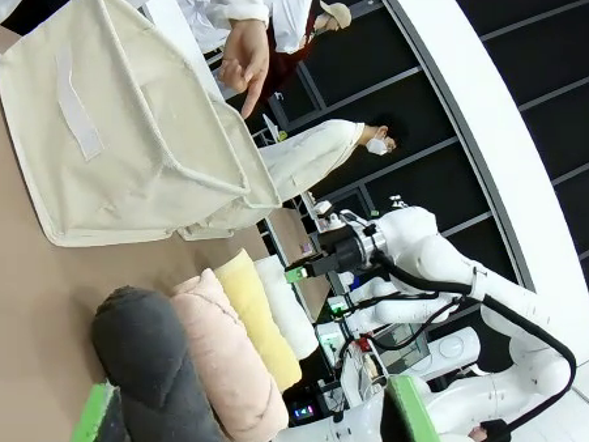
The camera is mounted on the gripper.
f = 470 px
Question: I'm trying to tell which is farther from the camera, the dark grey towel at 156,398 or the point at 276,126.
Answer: The point at 276,126.

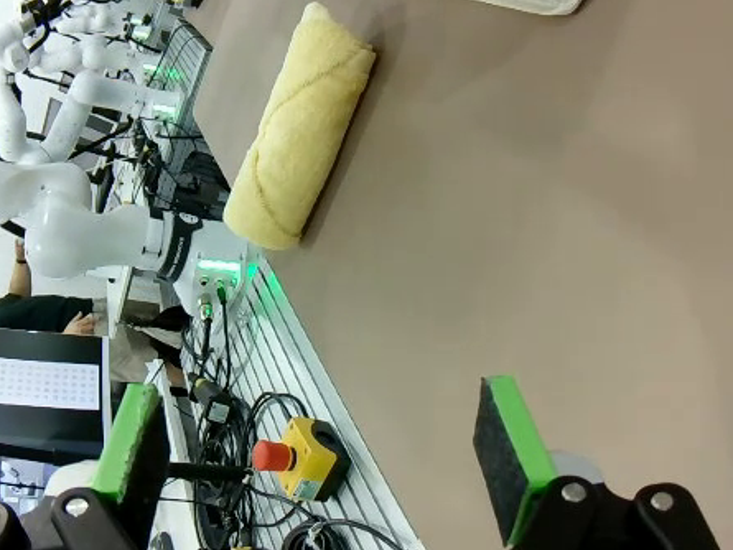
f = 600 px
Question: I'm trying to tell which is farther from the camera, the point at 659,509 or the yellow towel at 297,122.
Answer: The yellow towel at 297,122.

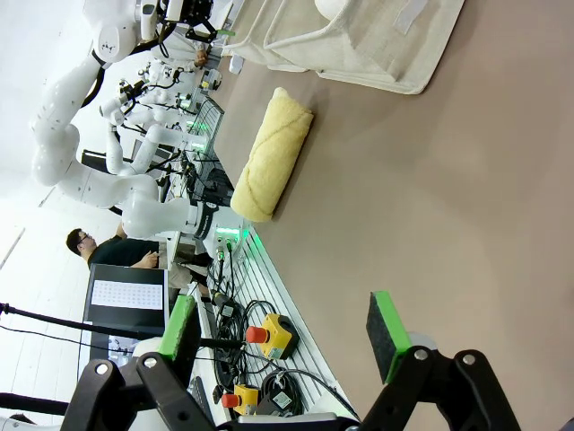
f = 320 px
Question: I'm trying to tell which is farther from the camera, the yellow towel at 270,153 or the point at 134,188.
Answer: The point at 134,188.

